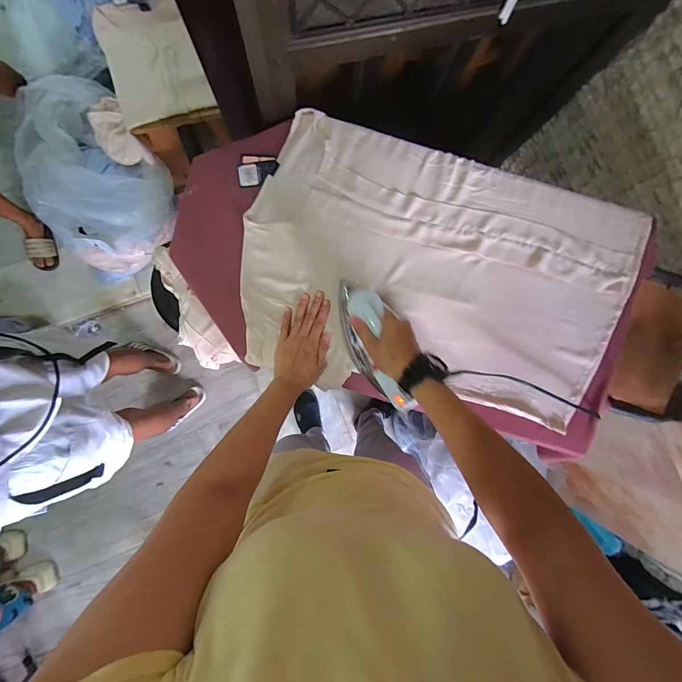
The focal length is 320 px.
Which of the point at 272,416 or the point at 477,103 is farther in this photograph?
the point at 477,103

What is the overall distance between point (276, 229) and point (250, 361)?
24.4 cm

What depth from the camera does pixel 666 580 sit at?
3.528ft

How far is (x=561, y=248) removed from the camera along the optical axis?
589mm

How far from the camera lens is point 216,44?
65.2cm

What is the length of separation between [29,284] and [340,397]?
1.32 metres

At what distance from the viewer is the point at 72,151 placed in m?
1.00

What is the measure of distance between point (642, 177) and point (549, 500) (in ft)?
2.43

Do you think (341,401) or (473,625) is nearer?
(473,625)

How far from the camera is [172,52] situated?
34.69 inches

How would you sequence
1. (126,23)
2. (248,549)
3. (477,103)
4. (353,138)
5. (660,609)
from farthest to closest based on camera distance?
(660,609), (126,23), (477,103), (353,138), (248,549)

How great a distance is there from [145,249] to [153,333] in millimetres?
379

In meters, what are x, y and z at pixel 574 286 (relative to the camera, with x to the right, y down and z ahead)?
(0.429, -0.101, 0.596)

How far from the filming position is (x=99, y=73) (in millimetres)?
1079

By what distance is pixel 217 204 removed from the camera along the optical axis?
22.88 inches

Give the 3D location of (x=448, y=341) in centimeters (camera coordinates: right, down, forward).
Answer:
(19.9, 0.1, 59.8)

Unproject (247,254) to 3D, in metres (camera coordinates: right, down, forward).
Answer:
(-0.167, -0.155, 0.584)

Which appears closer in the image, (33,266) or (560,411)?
(560,411)

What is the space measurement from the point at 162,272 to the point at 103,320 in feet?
2.24

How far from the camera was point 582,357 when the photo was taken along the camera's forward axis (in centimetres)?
60.1

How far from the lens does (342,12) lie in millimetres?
432

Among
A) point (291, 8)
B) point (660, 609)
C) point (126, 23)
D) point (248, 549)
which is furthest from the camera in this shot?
point (660, 609)

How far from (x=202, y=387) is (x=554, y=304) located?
1265mm
